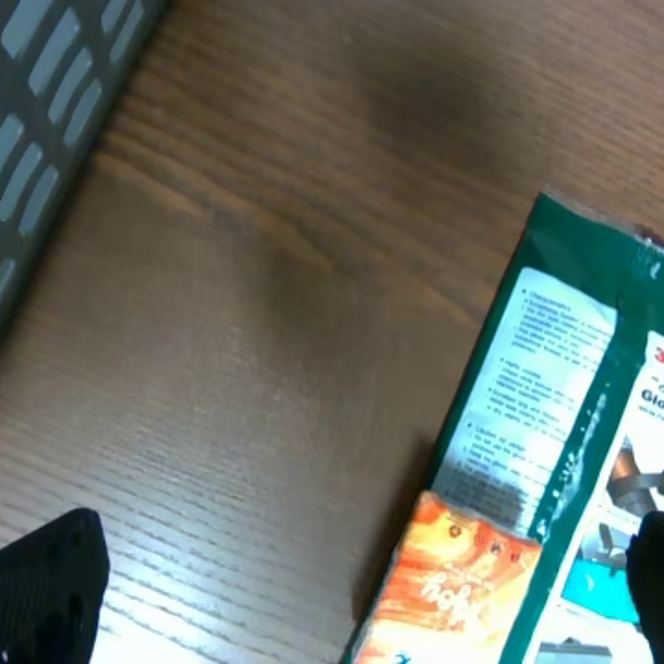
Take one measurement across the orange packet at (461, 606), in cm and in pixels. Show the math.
True span ≈ 5.2 cm
Edge pixels: (388, 575), (510, 627)
Span in the image = √((510 − 388)² + (627 − 575)²) = 133 px
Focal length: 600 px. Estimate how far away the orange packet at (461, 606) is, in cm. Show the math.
Distance = focal length × true span ÷ span in the image = 600 × 5.2 ÷ 133 = 23.5 cm
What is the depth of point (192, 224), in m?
0.272
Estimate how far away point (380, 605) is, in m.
0.237
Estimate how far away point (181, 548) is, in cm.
25.8
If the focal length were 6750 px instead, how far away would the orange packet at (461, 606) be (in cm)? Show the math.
Distance = focal length × true span ÷ span in the image = 6750 × 5.2 ÷ 133 = 263.9 cm
